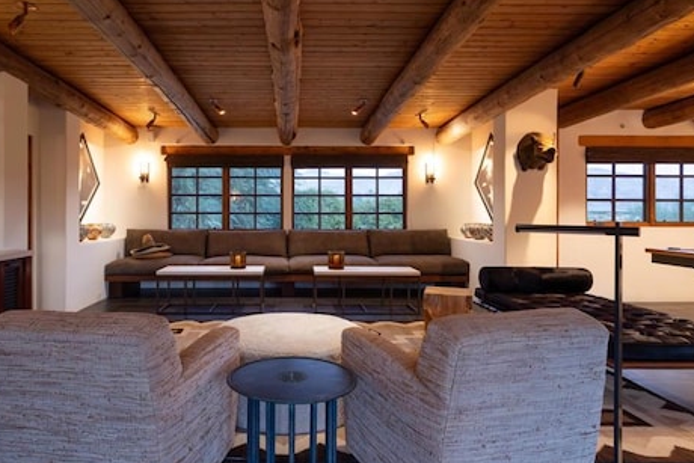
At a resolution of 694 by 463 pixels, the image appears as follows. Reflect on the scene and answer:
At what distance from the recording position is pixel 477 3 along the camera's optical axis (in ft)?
8.83

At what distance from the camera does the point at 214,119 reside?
6018 mm

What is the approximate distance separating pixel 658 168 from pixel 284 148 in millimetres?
4948

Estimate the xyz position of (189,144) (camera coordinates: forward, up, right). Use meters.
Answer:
(6.37, 1.30, -2.36)

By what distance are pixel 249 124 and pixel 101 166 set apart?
219 centimetres

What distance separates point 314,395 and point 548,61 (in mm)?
3648

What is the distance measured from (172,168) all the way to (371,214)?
3.09 meters

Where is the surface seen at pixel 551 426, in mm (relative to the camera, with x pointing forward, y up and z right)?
(1529, -617, 637)

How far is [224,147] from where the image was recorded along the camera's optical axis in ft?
20.9

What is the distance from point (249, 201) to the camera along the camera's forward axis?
6.64 metres

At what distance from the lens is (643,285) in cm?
613

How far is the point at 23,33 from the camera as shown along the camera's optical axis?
3103 millimetres

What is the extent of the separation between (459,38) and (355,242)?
3789 millimetres

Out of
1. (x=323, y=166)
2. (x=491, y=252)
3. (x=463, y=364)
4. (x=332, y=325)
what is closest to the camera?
(x=463, y=364)

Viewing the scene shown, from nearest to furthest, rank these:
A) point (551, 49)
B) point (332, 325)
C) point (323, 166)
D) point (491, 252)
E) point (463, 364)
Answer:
point (463, 364), point (332, 325), point (551, 49), point (491, 252), point (323, 166)

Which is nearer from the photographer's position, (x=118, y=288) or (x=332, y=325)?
(x=332, y=325)

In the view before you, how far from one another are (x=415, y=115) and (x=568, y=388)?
4889 mm

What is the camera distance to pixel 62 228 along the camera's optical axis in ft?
14.8

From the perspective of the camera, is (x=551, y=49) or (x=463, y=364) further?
(x=551, y=49)

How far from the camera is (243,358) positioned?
2.25 metres

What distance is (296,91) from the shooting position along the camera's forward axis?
4.04m

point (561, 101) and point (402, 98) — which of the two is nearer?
point (402, 98)

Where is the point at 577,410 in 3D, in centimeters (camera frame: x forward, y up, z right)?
(156, -58, 73)
